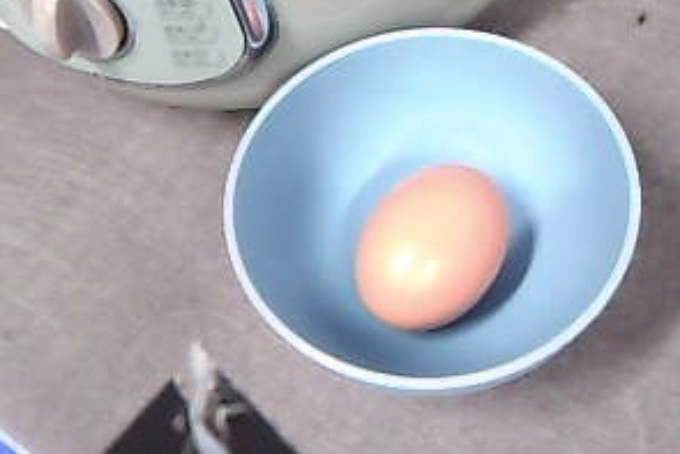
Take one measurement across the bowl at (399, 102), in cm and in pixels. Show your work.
Real size ≈ 11.8 cm
Edges: (297, 73), (567, 344)
Size in pixels = √((567 - 297)² + (344 - 73)²) = 383 px
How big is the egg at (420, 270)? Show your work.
Real size ≈ 5.6 cm
Edges: (393, 326), (471, 169)
Size in pixels = √((471 - 393)² + (326 - 169)²) = 175 px
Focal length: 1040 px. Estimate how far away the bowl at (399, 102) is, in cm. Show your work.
Distance from the camera = focal length × real size / size in pixels = 1040 × 11.8 / 383 = 32.0 cm
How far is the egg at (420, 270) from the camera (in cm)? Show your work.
Distance from the camera = focal length × real size / size in pixels = 1040 × 5.6 / 175 = 33.3 cm
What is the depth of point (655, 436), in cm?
31.5
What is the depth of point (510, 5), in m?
0.40
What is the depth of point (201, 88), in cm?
36.5
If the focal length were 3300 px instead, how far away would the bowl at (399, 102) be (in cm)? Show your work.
Distance from the camera = focal length × real size / size in pixels = 3300 × 11.8 / 383 = 101.7 cm
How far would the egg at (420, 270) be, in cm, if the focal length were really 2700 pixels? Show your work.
Distance from the camera = focal length × real size / size in pixels = 2700 × 5.6 / 175 = 86.4 cm
